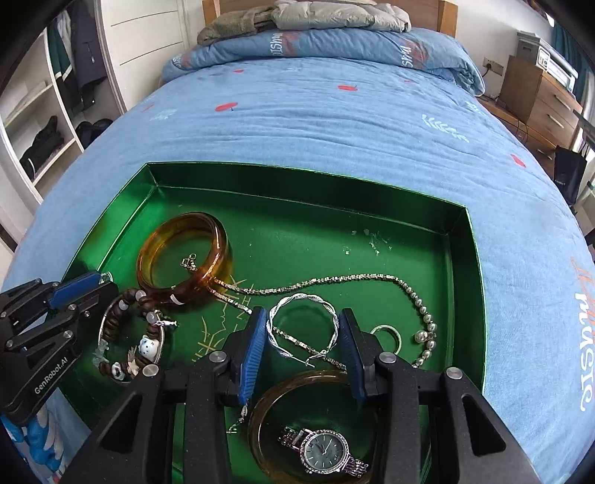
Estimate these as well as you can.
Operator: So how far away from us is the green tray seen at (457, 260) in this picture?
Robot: I'd estimate 13.5 centimetres.
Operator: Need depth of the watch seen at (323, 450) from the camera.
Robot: About 7.5 centimetres from the camera.
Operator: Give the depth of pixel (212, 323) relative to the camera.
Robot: 12.9 centimetres.
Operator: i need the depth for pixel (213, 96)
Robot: About 39.1 centimetres from the camera.
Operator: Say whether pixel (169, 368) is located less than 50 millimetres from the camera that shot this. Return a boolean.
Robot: false
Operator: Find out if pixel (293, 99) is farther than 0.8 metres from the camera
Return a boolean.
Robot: false
